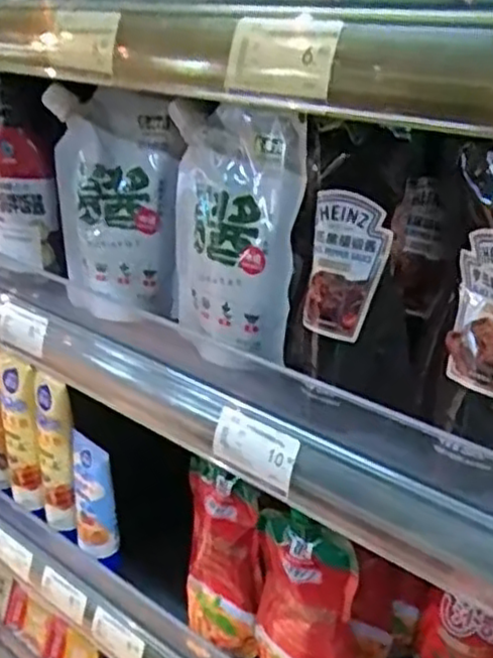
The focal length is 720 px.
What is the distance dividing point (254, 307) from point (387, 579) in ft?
0.815

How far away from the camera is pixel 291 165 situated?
0.462m

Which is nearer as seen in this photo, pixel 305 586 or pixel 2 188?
pixel 305 586

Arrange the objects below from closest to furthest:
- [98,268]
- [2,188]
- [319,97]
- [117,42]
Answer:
[319,97] → [117,42] → [98,268] → [2,188]

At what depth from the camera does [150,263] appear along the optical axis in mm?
574

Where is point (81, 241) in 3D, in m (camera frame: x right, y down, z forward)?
(-0.134, -0.070, 0.599)

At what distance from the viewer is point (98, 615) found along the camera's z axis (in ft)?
2.102

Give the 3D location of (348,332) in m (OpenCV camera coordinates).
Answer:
(0.059, 0.002, 0.416)

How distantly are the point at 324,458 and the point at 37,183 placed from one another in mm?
366

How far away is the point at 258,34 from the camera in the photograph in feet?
1.239

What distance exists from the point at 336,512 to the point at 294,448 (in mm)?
46

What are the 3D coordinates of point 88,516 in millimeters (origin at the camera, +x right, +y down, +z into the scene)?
(-143, 170, 646)

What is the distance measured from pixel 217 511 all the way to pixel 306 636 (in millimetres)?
115

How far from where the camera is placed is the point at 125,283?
582 mm

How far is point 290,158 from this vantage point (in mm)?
459

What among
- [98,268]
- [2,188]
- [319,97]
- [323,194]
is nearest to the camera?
[319,97]

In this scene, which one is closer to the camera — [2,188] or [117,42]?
[117,42]

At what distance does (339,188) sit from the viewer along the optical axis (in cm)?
41.3

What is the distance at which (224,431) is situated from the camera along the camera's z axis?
1.556 feet

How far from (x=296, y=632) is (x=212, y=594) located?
0.315 feet

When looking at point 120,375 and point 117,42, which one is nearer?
point 117,42

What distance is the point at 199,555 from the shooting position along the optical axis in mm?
572

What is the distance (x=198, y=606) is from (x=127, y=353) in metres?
0.217
